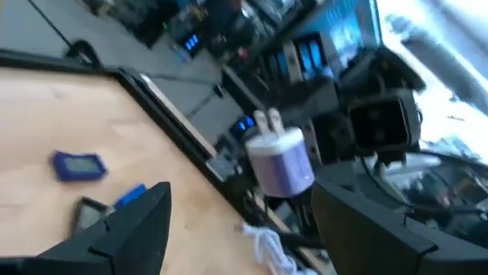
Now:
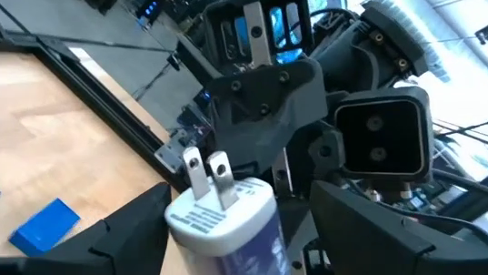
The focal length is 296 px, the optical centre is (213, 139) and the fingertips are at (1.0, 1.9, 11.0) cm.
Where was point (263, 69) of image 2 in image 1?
[297, 84]
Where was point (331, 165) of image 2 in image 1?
[346, 141]
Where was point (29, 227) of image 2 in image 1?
[127, 198]
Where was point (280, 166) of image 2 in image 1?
[311, 143]
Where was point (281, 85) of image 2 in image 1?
[308, 90]
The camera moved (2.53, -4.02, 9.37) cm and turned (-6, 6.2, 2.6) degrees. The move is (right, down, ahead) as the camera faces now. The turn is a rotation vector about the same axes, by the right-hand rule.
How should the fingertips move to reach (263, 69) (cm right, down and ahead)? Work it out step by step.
Match in image 1: (297, 84)
Lens distortion: too large to triangulate
Depth ≈ 14.6 cm
Right of the camera = (x - centre x) · depth / focal length = (263 - 213) · 14.6 / 296 = 2.5 cm
Down from the camera = (y - centre y) · depth / focal length = (69 - 139) · 14.6 / 296 = -3.5 cm
From the fingertips = (right, down, depth) - fingertips = (2.5, -3.5, 14.6) - (1.0, 1.9, 11.0) = (1.5, -5.4, 3.6) cm
Between the fingers? no
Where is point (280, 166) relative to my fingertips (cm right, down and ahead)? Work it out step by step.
Match in image 1: (311, 143)
Lens distortion: small
With the camera's turn undone = (311, 143) rotated by (6, -6.2, -2.6) degrees = (276, 109)
Parallax in y = 109 - 166 = -57 px
Pixels from centre = 109 - 139 = -30 px
Depth = (focal length · move down - pixels from centre · move ahead) / parallax = (296 · (-4.02) - (-30) · 9.37) / (-57) = (-1189.92 - (-281.1)) / (-57) = -908.82 / (-57) = 15.9 cm
Right of the camera = (x - centre x) · depth / focal length = (280 - 213) · 15.9 / 296 = 3.6 cm
Down from the camera = (y - centre y) · depth / focal length = (166 - 139) · 15.9 / 296 = 1.5 cm
From the fingertips = (right, down, depth) - fingertips = (3.6, 1.5, 15.9) - (1.0, 1.9, 11.0) = (2.6, -0.4, 4.9) cm
Between the fingers? no
